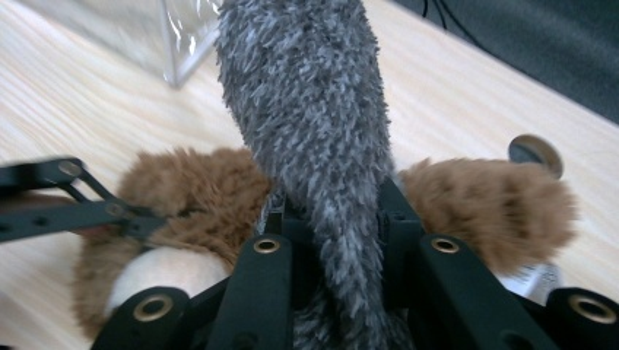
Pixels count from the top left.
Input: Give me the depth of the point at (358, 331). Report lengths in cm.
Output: 7.2 cm.
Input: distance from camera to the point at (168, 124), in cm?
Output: 25.7 cm.
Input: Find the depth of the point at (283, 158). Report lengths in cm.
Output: 7.9 cm.
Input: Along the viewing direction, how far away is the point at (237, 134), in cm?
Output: 25.9 cm.
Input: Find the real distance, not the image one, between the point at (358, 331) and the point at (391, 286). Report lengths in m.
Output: 0.014 m.
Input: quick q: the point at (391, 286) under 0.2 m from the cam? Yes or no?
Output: Yes.
